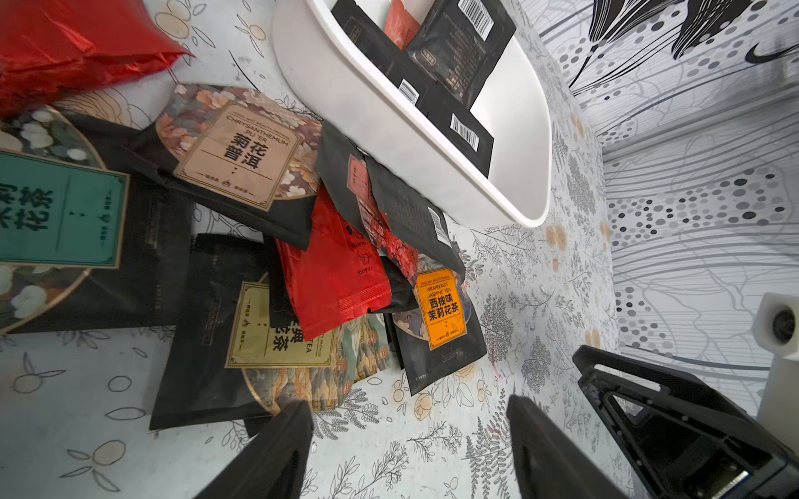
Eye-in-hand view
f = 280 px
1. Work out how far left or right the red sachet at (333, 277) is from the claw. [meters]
Roughly 0.034 metres to the left for the red sachet at (333, 277).
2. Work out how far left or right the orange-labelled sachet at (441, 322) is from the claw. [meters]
Roughly 0.027 metres to the right for the orange-labelled sachet at (441, 322).
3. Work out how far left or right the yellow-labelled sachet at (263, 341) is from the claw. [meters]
Roughly 0.068 metres to the left for the yellow-labelled sachet at (263, 341).
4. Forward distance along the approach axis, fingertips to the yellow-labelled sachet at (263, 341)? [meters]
0.041 metres ahead.
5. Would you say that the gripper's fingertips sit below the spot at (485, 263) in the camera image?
Yep.
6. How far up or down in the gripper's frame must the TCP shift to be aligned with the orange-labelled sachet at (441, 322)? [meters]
The TCP, moving up or down in the gripper's own frame to center on the orange-labelled sachet at (441, 322), needs to go 0.045 metres down.
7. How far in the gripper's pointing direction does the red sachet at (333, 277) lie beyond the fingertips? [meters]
0.056 metres.
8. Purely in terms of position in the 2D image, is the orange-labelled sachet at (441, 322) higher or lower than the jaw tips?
In the 2D image, the orange-labelled sachet at (441, 322) appears higher than the jaw tips.
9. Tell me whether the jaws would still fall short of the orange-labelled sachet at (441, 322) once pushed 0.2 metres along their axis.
Nope
